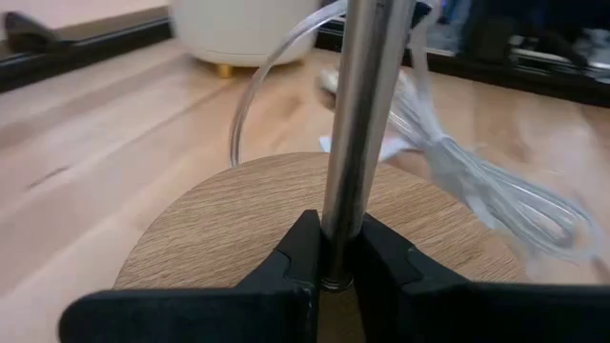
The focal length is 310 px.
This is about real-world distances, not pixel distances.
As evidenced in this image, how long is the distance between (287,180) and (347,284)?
5.4 cm

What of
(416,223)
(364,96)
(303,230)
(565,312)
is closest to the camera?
(565,312)

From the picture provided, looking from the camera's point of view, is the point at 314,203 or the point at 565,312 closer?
the point at 565,312

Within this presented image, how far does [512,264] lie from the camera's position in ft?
0.370

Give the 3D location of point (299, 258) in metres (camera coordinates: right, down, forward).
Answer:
(-0.002, 0.020, 0.070)

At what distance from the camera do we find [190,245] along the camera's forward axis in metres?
0.107

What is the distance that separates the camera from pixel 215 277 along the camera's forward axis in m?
0.098

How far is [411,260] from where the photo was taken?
0.070 meters

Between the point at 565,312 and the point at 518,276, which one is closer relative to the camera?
the point at 565,312

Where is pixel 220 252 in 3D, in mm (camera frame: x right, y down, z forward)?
(-30, 27, 105)

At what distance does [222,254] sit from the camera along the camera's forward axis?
0.344ft

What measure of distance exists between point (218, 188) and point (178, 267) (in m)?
0.037

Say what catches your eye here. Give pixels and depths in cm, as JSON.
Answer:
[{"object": "thin metal rod", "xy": [361, 134], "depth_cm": 6.6}]

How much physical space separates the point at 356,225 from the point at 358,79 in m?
0.040

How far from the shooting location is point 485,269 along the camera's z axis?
0.109 m

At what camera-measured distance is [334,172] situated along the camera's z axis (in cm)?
7.5

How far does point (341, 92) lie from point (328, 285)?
0.193ft

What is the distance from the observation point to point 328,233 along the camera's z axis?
0.085 metres
